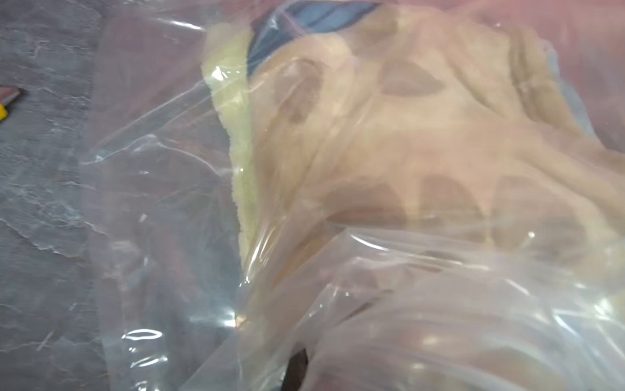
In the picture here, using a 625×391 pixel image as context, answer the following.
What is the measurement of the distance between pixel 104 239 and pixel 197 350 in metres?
0.09

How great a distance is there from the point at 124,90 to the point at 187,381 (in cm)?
21.6

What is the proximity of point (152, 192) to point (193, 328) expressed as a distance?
0.308 ft

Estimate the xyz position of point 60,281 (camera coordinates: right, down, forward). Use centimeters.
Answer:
(-14.6, 4.6, 17.1)

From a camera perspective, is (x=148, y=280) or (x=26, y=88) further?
(x=26, y=88)

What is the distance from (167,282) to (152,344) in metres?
0.03

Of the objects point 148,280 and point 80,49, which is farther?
point 80,49

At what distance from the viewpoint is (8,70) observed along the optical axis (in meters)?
0.23

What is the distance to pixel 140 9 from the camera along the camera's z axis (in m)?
0.30

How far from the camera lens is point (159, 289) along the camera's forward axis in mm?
182

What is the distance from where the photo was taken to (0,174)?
190mm

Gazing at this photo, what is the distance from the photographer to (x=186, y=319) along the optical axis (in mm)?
177

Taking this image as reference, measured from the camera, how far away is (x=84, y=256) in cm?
18.0

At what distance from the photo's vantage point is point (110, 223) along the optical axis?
0.633 ft

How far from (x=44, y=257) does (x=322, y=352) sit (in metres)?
0.18

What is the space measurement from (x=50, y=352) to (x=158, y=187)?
0.10m

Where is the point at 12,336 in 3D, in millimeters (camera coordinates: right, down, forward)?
(-157, 69, 154)

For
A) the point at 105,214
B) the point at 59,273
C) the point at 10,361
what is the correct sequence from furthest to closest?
the point at 105,214 > the point at 59,273 > the point at 10,361

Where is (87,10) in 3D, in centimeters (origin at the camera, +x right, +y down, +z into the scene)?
(-21.8, -16.8, 28.0)

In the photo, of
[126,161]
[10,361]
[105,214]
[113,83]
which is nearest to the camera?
[10,361]

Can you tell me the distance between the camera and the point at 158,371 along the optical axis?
16.4cm

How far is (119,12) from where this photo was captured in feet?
0.95
